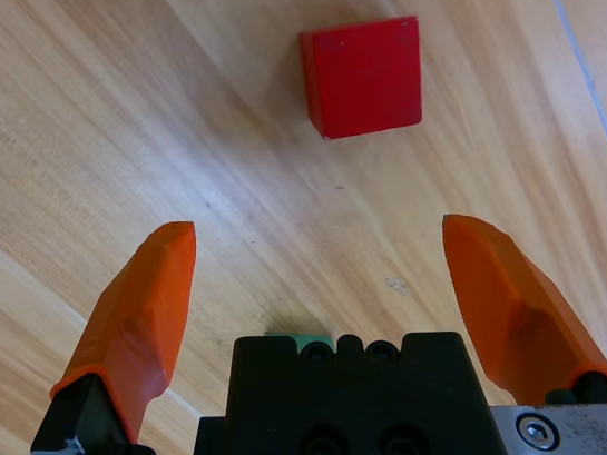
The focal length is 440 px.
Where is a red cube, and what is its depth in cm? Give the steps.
Position in the image: (363, 76)
Opposite edges: (357, 23), (372, 132)
Size in the image = sqrt((372 - 357)^2 + (132 - 23)^2) = 110 px
True size: about 4.0 cm
Distance from the camera = focal length * true size / size in the image = 440 * 4.0 / 110 = 16.0 cm
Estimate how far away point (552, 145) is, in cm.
22.8
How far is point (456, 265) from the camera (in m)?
0.133
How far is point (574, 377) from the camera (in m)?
0.086
